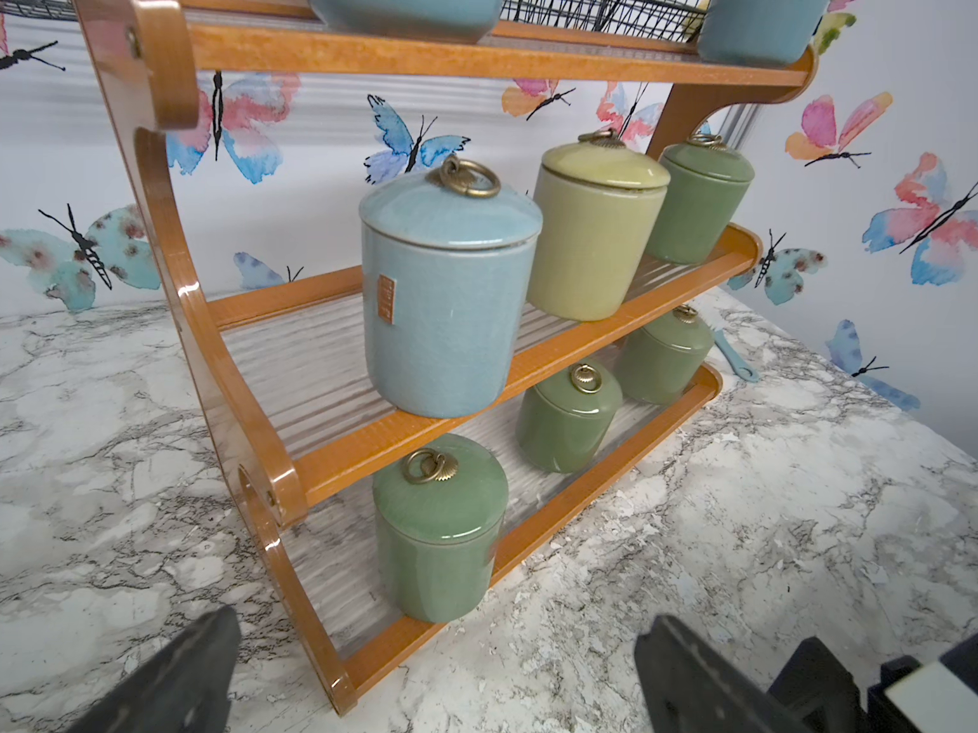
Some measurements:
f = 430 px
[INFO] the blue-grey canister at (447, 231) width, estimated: 70 millimetres
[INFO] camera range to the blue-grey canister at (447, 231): 156 millimetres
